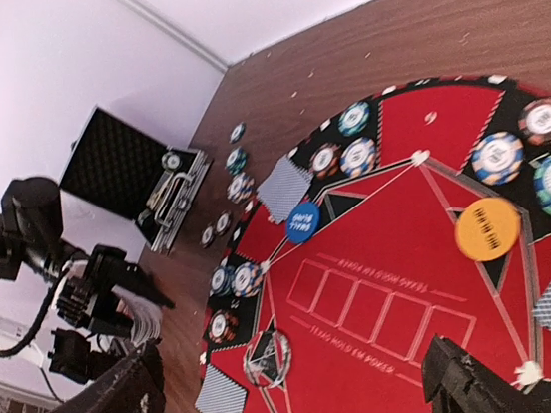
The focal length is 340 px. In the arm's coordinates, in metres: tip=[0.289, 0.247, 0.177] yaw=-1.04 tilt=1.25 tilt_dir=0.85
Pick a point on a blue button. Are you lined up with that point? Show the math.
Blue button: at (303, 219)
Where the gripper would land, going straight down: (463, 376)
Gap right in the picture ≈ -0.127 m
Gap up in the picture ≈ 0.187 m
Picture right, in the arm's axes = (cos(yaw), sin(yaw)) = (cos(-1.04), sin(-1.04)) = (0.506, -0.862)
Picture up, in the arm's axes = (-sin(yaw), cos(yaw)) = (0.862, 0.506)
Move = gap right × picture right + gap up × picture up = -0.127 × (0.506, -0.862) + 0.187 × (0.862, 0.506) = (0.097, 0.204) m
Target = tip + move = (0.289, 0.247) + (0.097, 0.204) = (0.386, 0.451) m
Distance to move = √(0.097² + 0.204²) = 0.226 m
Lined up (within 0.02 m)? 0.226 ≥ 0.02, so no
